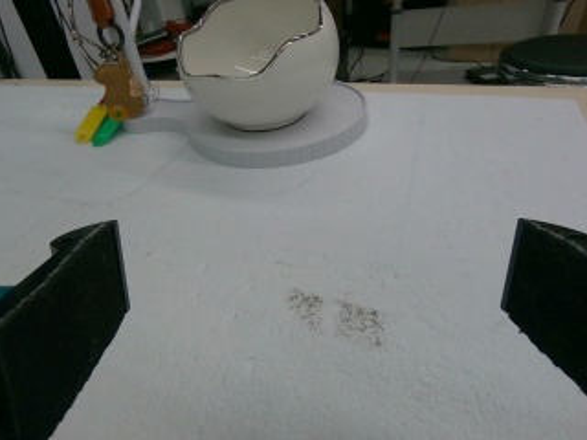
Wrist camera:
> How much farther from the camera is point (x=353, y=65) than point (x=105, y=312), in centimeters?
Around 235.5 centimetres
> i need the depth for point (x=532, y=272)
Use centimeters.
Around 8.6 centimetres
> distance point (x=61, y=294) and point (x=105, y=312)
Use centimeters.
Around 1.6 centimetres
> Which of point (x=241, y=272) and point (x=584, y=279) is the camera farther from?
Point (x=241, y=272)
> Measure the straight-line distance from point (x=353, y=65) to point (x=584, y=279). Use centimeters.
Around 256.4 centimetres
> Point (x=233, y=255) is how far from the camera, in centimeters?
Around 24.0 centimetres
